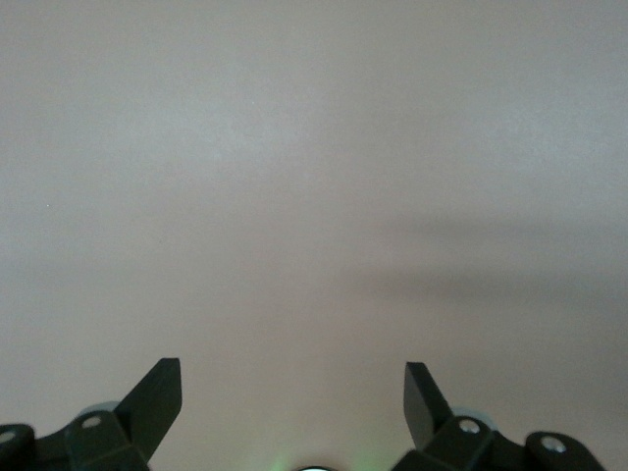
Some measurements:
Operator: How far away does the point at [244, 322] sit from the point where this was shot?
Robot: Approximately 64.9 cm.
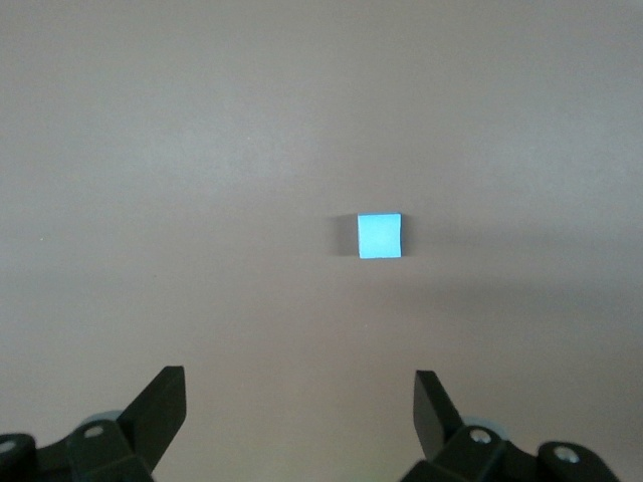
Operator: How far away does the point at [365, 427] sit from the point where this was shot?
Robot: Approximately 66.0 cm.
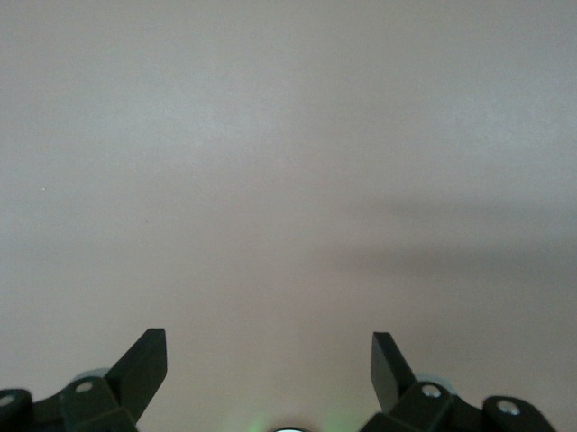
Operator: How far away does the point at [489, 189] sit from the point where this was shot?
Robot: Approximately 58.9 cm.
